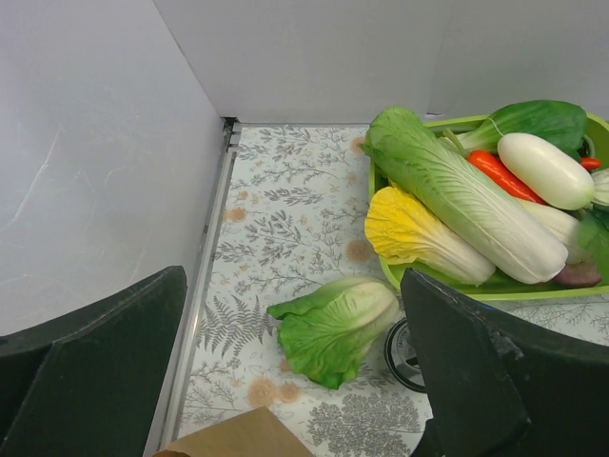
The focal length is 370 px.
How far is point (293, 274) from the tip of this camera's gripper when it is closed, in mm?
469

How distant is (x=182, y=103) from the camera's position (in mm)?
608

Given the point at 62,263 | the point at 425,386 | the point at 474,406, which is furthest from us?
the point at 62,263

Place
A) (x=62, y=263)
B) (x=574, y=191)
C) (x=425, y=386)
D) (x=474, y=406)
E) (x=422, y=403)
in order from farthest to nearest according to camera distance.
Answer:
(x=422, y=403), (x=574, y=191), (x=62, y=263), (x=425, y=386), (x=474, y=406)

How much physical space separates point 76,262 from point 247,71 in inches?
16.13

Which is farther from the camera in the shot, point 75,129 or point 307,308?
point 307,308

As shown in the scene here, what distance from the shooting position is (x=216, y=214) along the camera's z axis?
2.276 feet

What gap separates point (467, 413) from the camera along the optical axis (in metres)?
0.093

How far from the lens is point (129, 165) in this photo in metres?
0.484

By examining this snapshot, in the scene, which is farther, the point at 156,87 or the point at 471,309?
the point at 156,87

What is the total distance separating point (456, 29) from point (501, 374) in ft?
1.845

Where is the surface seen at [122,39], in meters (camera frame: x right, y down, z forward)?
(-0.217, -0.238, 0.458)

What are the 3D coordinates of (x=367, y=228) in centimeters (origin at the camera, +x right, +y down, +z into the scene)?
(9.3, -0.4, 49.2)

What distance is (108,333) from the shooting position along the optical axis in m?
0.089

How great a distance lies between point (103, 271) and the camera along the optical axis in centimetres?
44.5

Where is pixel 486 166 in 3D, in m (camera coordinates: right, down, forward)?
(0.263, -0.091, 0.513)

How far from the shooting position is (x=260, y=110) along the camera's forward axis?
71.9 cm

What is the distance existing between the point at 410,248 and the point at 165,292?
42.7cm

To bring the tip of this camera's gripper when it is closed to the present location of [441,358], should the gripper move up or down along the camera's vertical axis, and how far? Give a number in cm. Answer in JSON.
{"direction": "down", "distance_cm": 2.0}

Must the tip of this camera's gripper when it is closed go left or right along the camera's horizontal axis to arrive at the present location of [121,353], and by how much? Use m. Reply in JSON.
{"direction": "left", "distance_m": 0.044}

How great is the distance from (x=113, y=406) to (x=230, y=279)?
543mm

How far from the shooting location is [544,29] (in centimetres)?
49.4

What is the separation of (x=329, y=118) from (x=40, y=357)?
0.699 meters

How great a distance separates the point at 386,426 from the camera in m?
0.513

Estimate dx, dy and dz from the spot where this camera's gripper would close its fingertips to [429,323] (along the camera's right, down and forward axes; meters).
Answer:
(0.044, 0.011, -0.030)

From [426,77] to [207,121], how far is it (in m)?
0.394

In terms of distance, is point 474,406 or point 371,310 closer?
point 474,406
